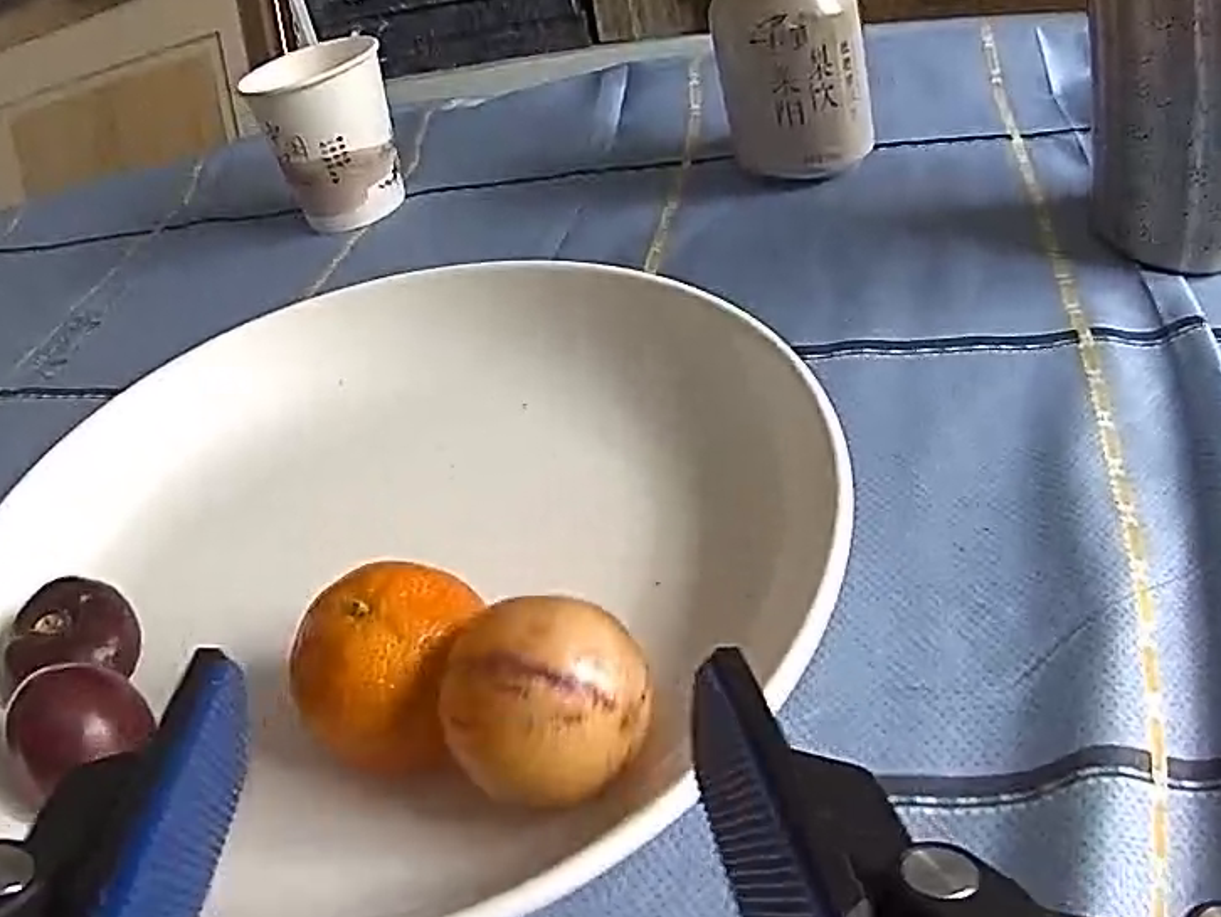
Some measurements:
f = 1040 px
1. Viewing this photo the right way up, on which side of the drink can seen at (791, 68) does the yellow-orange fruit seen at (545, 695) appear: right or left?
left
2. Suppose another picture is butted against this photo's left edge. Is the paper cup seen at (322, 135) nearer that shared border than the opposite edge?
yes
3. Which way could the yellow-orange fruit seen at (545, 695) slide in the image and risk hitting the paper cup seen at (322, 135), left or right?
left
